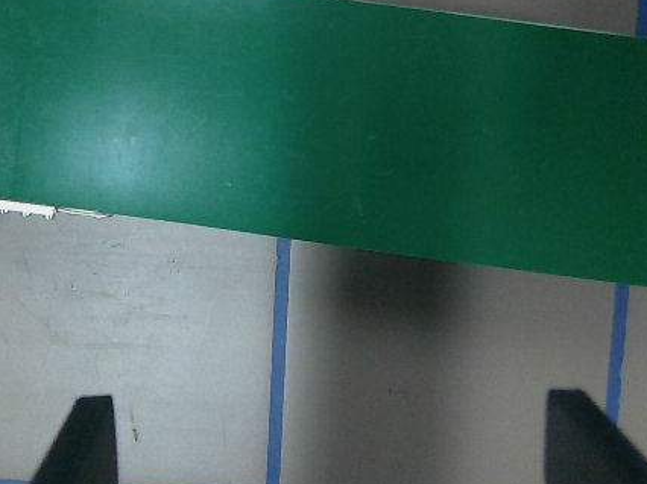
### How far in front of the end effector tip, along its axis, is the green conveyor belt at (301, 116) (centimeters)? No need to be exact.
27 cm

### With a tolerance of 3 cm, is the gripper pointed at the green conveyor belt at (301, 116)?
no

